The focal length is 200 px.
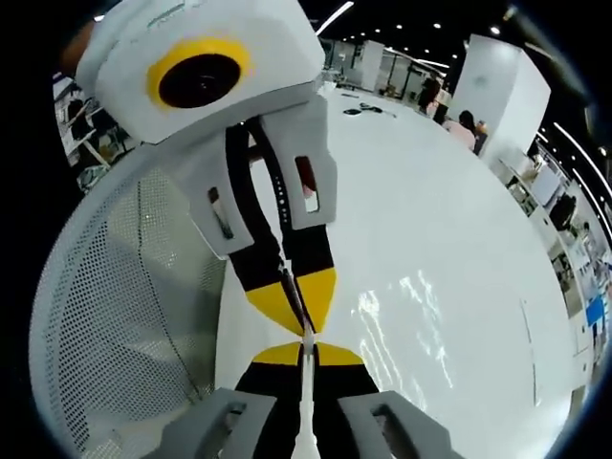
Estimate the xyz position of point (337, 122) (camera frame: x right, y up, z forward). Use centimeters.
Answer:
(9.9, 39.8, 56.5)

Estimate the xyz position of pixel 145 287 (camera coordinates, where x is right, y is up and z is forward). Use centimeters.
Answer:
(-14.2, -3.8, 13.3)

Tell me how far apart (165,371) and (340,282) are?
215mm

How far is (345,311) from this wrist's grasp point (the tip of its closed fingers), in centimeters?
9.1

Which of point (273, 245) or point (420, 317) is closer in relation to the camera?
point (273, 245)

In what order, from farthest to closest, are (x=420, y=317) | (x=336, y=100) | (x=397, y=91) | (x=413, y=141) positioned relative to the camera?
(x=397, y=91)
(x=336, y=100)
(x=413, y=141)
(x=420, y=317)

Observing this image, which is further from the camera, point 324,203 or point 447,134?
point 447,134

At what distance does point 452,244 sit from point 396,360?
0.244m

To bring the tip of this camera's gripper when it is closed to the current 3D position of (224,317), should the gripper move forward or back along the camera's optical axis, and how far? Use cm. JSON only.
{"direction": "forward", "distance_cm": 6.2}

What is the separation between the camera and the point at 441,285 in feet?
0.802

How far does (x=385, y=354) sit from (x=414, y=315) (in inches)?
2.56

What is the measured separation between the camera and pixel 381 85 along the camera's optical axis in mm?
4093

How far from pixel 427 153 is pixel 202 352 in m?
0.783

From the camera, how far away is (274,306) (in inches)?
4.37

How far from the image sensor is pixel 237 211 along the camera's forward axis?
93 mm

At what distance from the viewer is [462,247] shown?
0.300 meters

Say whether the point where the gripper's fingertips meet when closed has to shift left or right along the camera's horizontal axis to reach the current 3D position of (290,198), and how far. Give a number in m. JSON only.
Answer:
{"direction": "left", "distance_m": 0.019}

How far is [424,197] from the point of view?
1.217ft

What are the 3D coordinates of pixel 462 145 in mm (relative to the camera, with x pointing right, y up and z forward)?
(955, 609, 846)

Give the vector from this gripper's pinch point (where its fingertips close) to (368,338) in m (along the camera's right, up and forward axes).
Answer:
(0.056, -0.046, 0.067)

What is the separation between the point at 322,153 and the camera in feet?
0.276

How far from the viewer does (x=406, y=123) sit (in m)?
0.767

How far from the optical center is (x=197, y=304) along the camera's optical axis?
19.5 cm

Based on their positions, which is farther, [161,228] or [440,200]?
[440,200]

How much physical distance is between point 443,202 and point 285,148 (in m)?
0.439

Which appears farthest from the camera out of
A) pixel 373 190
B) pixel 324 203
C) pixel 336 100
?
pixel 336 100
